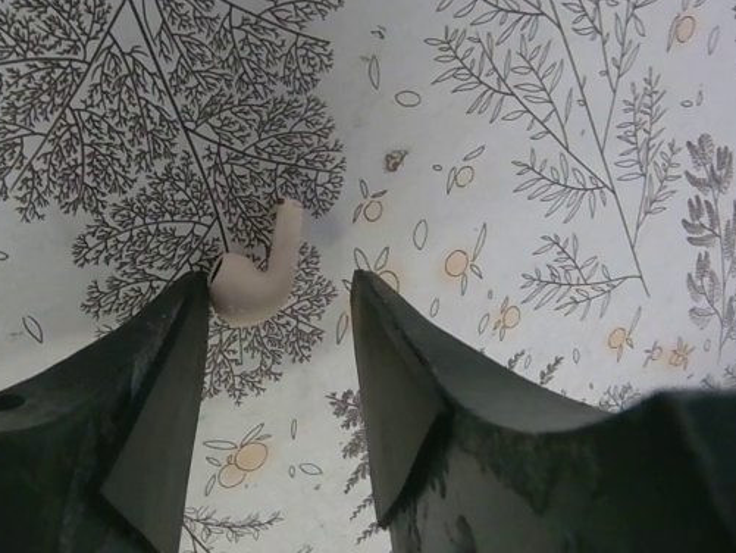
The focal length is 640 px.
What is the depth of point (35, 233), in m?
0.133
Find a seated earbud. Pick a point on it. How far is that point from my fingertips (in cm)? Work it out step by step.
Where the fingertips would meet: pixel (278, 285), depth ~ 14.9 cm
Seated earbud: pixel (247, 289), depth ~ 15.3 cm
Ahead = object depth - fingertip depth = 15.3 - 14.9 = 0.4 cm
Right of the fingertips ~ -0.8 cm
Down from the fingertips ~ 0.1 cm
Straight-line distance = sqrt(ahead**2 + right**2 + down**2) = sqrt(0.4**2 + (-0.8)**2 + 0.1**2) = 0.9 cm
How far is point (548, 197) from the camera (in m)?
0.188
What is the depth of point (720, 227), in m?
0.228
